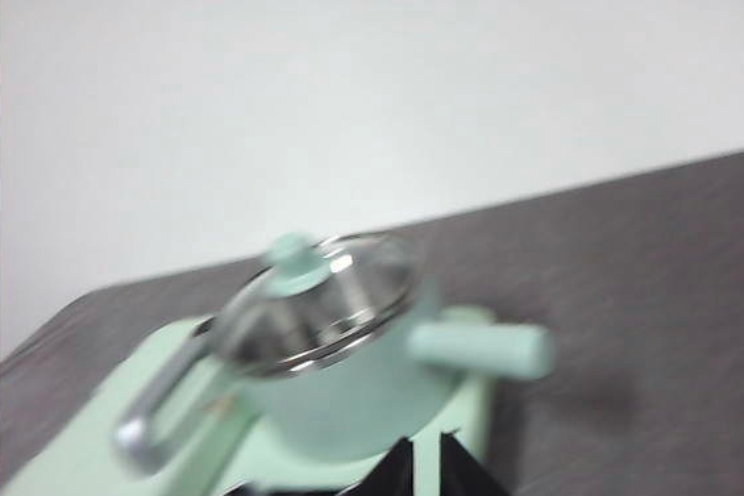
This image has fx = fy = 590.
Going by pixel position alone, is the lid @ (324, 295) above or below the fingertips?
Above
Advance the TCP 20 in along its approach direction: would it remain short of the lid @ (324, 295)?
Nope
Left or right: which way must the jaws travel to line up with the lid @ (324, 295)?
Left
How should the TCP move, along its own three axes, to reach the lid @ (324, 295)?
Left by 2.6 in, down by 2.3 in and forward by 10.6 in
